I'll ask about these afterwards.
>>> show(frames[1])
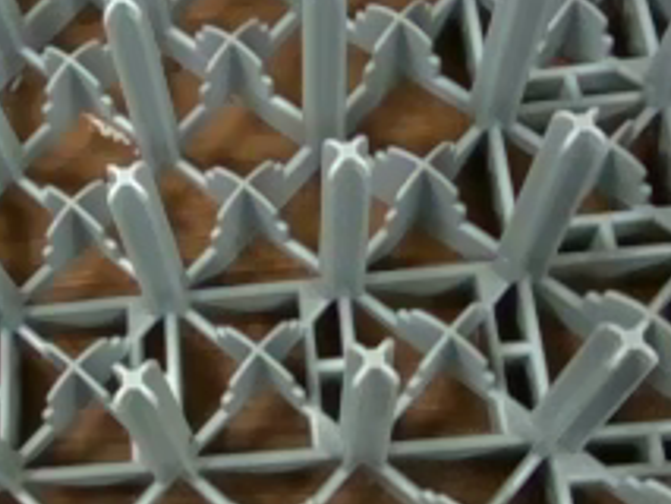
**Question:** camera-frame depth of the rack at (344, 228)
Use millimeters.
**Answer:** 274 mm or so.

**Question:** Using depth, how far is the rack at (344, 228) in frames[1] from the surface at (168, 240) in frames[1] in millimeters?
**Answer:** I'd say 47 mm.

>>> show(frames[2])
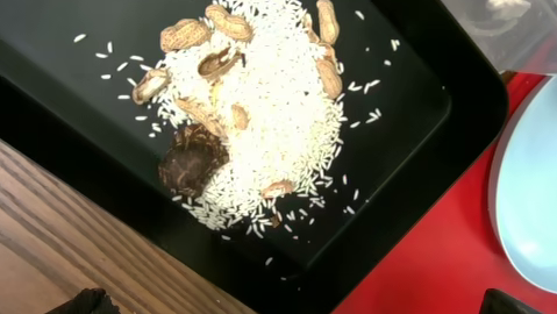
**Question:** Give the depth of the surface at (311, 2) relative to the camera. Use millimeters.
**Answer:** About 214 mm from the camera.

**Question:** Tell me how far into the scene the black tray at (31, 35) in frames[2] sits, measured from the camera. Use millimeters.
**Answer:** About 202 mm from the camera.

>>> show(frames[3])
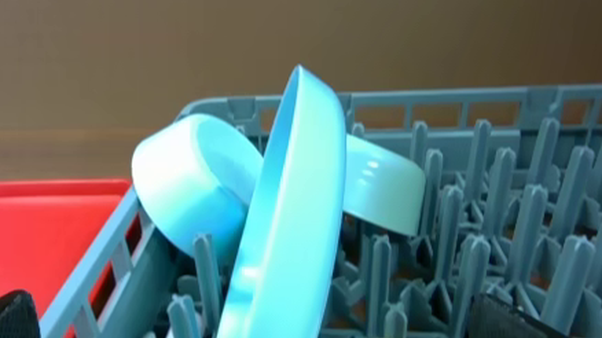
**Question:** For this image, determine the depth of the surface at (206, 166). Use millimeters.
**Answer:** 302 mm from the camera.

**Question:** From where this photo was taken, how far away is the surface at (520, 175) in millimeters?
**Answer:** Maybe 452 mm.

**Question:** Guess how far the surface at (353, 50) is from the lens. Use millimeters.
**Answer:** The surface at (353, 50) sits about 572 mm away.

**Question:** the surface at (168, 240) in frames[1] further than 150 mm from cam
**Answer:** Yes.

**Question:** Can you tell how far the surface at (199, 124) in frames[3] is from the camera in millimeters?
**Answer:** Around 323 mm.

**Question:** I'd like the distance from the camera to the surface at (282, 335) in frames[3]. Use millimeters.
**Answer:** The camera is 138 mm from the surface at (282, 335) in frames[3].

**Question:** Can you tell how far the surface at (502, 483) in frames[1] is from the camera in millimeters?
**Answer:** Depth: 302 mm.

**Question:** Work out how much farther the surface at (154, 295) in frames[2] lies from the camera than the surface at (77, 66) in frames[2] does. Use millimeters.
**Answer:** 38 mm, approximately.

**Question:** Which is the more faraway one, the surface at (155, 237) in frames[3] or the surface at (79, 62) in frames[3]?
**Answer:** The surface at (79, 62) in frames[3] sits farther back.

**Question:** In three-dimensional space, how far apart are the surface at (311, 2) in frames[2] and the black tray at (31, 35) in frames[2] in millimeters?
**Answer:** I get 147 mm.

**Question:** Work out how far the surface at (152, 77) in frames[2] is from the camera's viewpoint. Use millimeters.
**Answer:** Maybe 211 mm.

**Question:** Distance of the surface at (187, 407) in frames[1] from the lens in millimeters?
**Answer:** Close to 306 mm.

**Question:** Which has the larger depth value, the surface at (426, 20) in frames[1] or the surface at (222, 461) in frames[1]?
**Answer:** The surface at (426, 20) in frames[1] is further away.

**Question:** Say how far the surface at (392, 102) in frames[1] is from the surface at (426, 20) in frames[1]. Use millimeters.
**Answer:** 29 mm or so.

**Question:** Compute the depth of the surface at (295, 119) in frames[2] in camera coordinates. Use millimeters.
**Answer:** Roughly 224 mm from the viewpoint.

